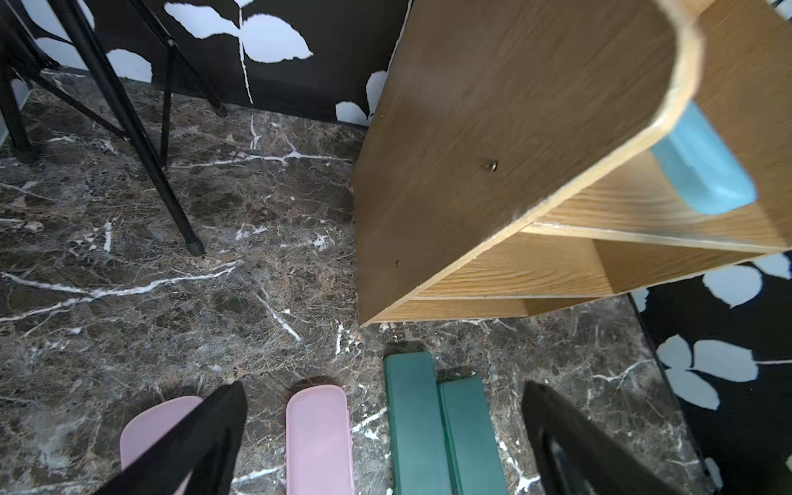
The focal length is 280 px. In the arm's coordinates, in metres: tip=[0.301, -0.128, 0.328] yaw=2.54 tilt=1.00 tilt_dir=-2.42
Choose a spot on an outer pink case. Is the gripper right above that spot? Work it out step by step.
Outer pink case: pixel (317, 416)
Going straight down, the gripper lands at: (305, 398)
Gap right in the image: about 0.017 m
Gap up in the image: about -0.018 m
Image right, in the arm's axes = (cos(yaw), sin(yaw)) = (cos(2.54), sin(2.54)) = (-0.824, 0.566)
Image up, in the arm's axes = (-sin(yaw), cos(yaw)) = (-0.566, -0.824)
Move = gap right * image right + gap up * image up = 0.017 * (-0.824, 0.566) + (-0.018) * (-0.566, -0.824) = (-0.004, 0.024) m
New position = tip + move = (0.301, -0.128) + (-0.004, 0.024) = (0.297, -0.104) m
Length of the move = sqrt((-0.004)^2 + 0.024^2) = 0.024 m
Lined up (within 0.02 m)? 0.024 >= 0.02, so no
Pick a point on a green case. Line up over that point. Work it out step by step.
Green case: pixel (419, 459)
Going straight down, the gripper lands at: (305, 398)
Gap right in the image: about 0.146 m
Gap up in the image: about -0.065 m
Image right, in the arm's axes = (cos(yaw), sin(yaw)) = (cos(2.54), sin(2.54)) = (-0.824, 0.566)
Image up, in the arm's axes = (-sin(yaw), cos(yaw)) = (-0.566, -0.824)
Move = gap right * image right + gap up * image up = 0.146 * (-0.824, 0.566) + (-0.065) * (-0.566, -0.824) = (-0.084, 0.136) m
New position = tip + move = (0.301, -0.128) + (-0.084, 0.136) = (0.217, 0.008) m
Length of the move = sqrt((-0.084)^2 + 0.136^2) = 0.160 m
Lined up to begin with (within 0.02 m)? 0.160 >= 0.02, so no
